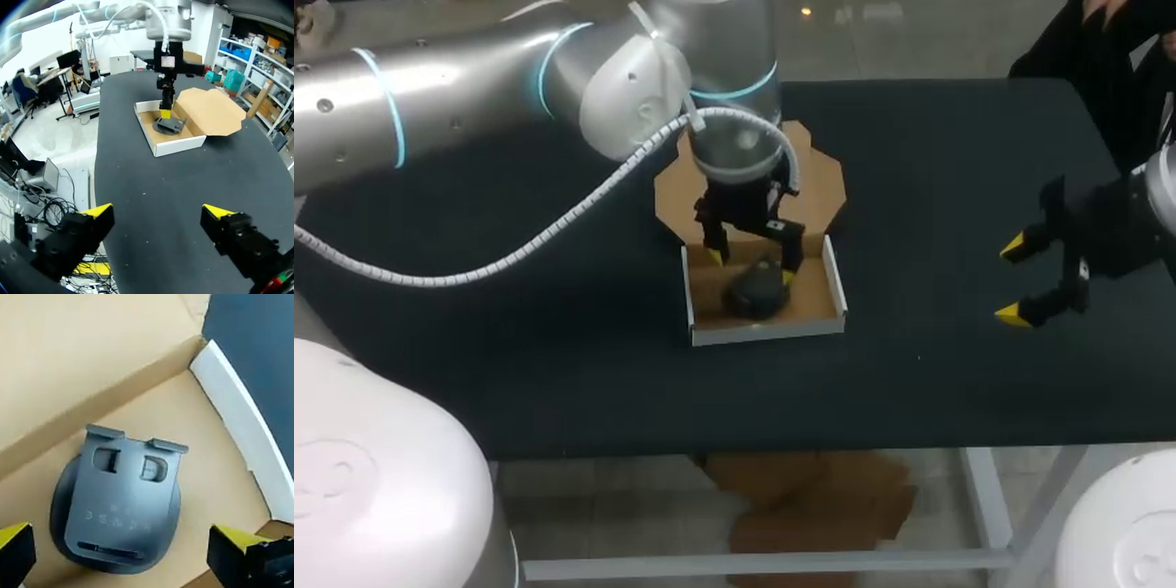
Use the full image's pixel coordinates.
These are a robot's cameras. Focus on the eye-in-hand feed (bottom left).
> Depth of the stand at (117,502) from the viewer in m? Use a full sentence.
The scene depth at the stand at (117,502) is 0.139 meters.
> Give your best guess for how wide the stand at (117,502) is. Measure in m. Use a full sentence.
The width of the stand at (117,502) is 0.081 meters.
